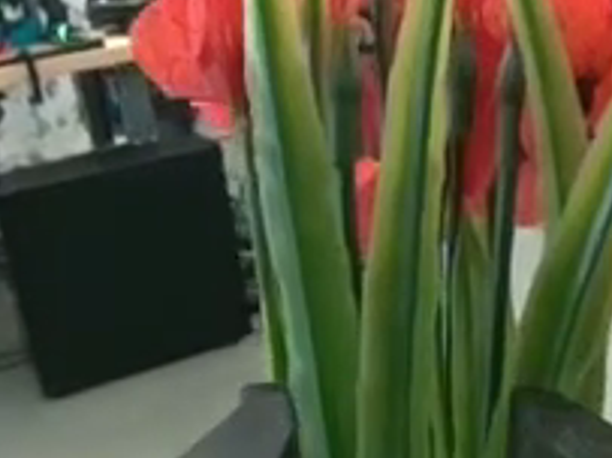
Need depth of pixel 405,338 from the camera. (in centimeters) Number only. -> 11.4
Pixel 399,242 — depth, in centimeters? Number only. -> 11.4
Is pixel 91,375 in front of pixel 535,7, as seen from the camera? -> No
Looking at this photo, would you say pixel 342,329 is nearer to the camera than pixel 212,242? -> Yes
